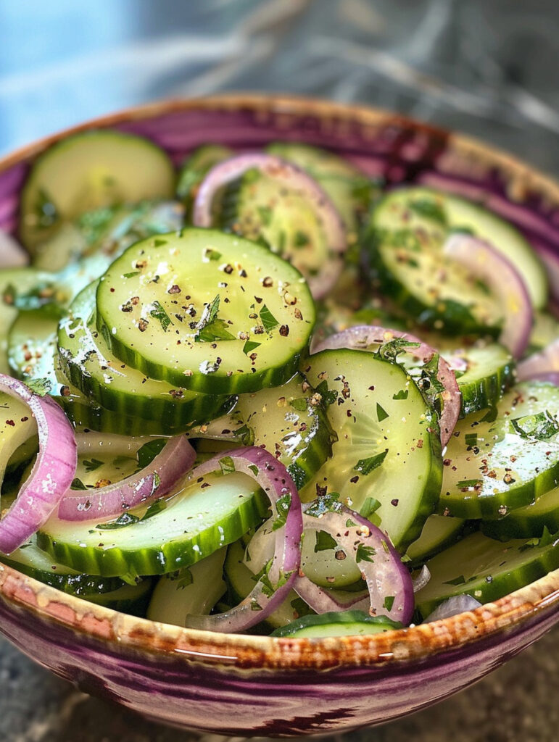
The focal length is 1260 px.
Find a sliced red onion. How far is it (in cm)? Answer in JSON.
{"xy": [283, 538], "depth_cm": 25.6}
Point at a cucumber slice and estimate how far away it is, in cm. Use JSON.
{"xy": [159, 529], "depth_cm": 25.7}
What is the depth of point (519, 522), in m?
0.273
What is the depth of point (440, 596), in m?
0.269
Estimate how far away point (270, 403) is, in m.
0.276
